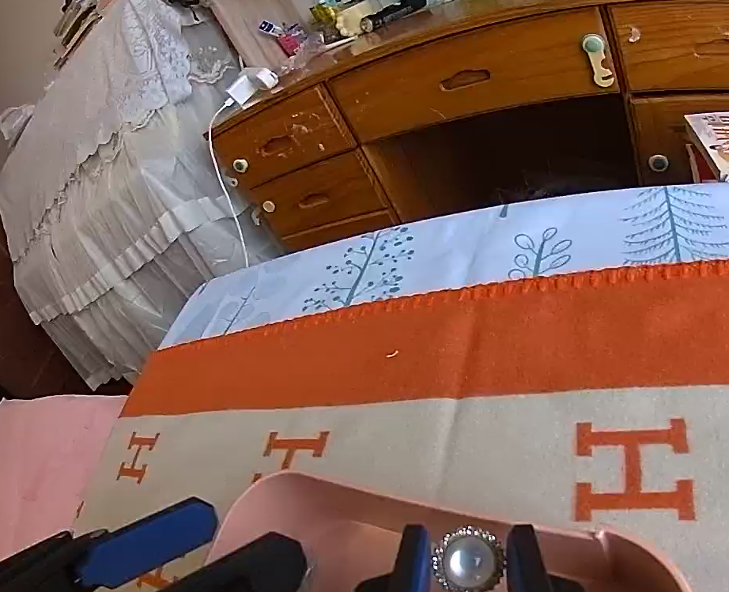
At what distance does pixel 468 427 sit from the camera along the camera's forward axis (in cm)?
20.5

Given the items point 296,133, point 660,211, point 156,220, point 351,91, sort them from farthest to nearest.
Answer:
point 156,220 → point 296,133 → point 351,91 → point 660,211

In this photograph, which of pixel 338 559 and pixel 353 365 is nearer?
pixel 338 559

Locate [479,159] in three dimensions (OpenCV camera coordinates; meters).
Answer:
(0.256, -0.333, 1.101)

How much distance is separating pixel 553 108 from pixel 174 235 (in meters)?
0.901

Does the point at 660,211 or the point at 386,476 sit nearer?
the point at 386,476

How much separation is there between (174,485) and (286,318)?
0.145 meters

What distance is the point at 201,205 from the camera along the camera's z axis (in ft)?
3.798

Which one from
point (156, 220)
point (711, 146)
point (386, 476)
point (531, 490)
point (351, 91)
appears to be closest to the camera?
point (531, 490)

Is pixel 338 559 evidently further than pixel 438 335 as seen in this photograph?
No

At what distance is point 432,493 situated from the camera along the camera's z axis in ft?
0.621

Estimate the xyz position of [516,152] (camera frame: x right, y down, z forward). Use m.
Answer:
(0.322, -0.337, 1.024)

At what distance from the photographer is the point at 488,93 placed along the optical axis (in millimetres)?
754

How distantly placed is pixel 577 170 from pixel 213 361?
2.993 ft

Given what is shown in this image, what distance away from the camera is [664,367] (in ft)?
0.572

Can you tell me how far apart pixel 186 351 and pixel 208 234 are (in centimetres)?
81.8

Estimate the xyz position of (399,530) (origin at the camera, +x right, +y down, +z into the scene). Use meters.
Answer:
(0.012, 0.092, 0.175)

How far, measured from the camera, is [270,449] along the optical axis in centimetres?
26.3

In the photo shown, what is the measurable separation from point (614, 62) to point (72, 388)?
316.8 cm

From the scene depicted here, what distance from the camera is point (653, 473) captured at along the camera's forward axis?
0.145m

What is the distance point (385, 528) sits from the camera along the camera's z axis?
180 mm

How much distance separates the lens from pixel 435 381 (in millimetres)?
235

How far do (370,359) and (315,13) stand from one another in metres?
1.255
